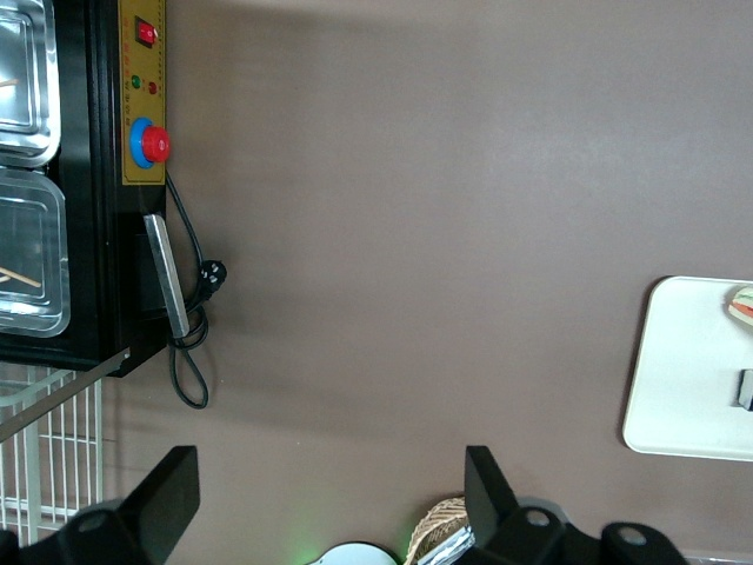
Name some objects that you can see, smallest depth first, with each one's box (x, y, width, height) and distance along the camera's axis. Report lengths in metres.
black machine with yellow panel: [0, 0, 169, 374], 0.469 m
clear plastic tray: [0, 170, 69, 168], 0.490 m
white tray: [624, 277, 129, 184], 0.603 m
wicker basket: [405, 497, 63, 68], 0.633 m
white wire basket: [0, 364, 104, 182], 0.699 m

